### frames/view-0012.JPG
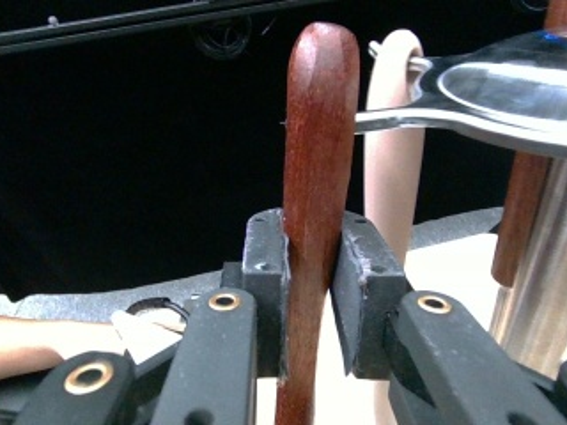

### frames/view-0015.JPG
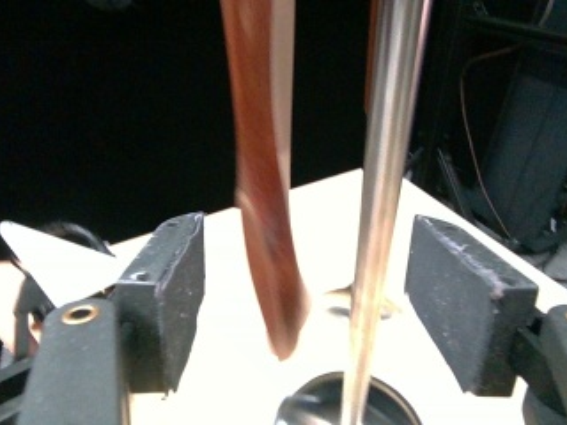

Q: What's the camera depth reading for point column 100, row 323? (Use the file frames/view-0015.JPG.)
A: 0.062 m
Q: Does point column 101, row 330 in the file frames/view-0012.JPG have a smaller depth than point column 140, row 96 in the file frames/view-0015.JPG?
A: yes
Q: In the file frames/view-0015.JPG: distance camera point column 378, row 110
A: 0.154 m
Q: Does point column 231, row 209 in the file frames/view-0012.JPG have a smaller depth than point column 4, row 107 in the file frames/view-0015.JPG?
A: no
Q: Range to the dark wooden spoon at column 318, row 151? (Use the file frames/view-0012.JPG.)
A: 0.079 m
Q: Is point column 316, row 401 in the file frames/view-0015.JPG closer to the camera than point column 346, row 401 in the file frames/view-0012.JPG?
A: yes
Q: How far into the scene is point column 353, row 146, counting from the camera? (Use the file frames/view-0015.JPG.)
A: 1.499 m
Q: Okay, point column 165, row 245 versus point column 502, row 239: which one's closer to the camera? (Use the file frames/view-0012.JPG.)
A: point column 502, row 239
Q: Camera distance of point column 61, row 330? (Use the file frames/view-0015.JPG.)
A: 0.060 m
